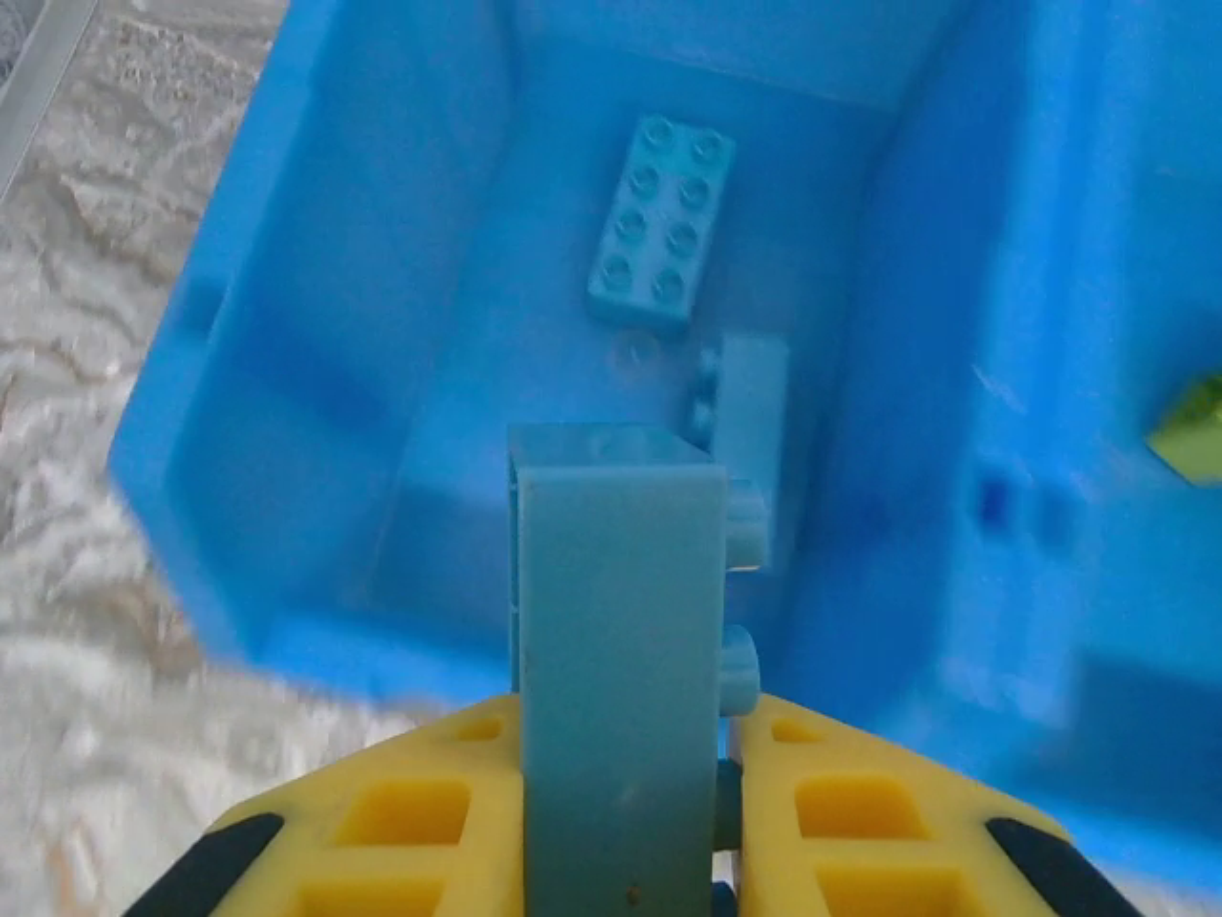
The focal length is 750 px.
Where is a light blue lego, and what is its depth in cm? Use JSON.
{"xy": [652, 258], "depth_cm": 22.9}
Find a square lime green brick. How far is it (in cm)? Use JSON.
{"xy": [1186, 440], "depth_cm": 22.4}
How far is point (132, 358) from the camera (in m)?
0.244
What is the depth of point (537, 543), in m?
0.059
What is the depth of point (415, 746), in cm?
7.5
